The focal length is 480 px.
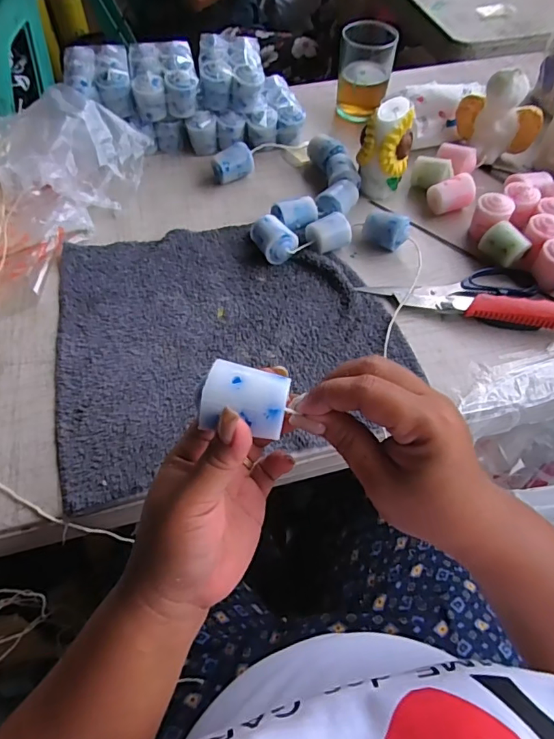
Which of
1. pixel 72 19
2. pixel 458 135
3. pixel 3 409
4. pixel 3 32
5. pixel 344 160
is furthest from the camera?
pixel 72 19

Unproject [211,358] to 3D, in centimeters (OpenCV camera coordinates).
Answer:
(-6.1, -1.1, 44.1)

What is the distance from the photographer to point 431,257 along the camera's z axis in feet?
1.694

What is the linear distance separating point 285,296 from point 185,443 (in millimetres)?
250

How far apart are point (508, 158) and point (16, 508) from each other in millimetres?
694

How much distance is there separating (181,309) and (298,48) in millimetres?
998

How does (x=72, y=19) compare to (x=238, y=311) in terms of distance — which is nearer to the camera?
(x=238, y=311)

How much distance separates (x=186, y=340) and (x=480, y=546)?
1.004 feet

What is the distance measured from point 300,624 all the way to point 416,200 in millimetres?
490

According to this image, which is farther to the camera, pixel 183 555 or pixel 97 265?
pixel 97 265

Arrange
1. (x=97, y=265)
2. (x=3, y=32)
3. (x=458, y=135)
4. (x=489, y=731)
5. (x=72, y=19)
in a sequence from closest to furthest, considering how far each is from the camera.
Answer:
(x=489, y=731) < (x=97, y=265) < (x=458, y=135) < (x=3, y=32) < (x=72, y=19)

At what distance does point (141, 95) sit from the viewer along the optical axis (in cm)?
55.7

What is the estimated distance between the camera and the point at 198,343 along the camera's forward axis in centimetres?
45.1

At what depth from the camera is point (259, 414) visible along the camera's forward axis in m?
0.238

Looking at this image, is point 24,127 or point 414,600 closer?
point 414,600

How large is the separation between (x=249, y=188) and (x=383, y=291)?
234 mm

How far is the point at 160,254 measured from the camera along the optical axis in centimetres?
51.6

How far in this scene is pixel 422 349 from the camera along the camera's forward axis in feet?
1.483

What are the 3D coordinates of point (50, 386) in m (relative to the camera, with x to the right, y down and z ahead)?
(-0.204, 0.015, 0.428)

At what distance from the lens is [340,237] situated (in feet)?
1.672

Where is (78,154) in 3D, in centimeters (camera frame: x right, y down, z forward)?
(-22.0, -23.8, 52.7)

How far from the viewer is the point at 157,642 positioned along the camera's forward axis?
0.250 metres

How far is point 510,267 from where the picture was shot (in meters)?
0.510
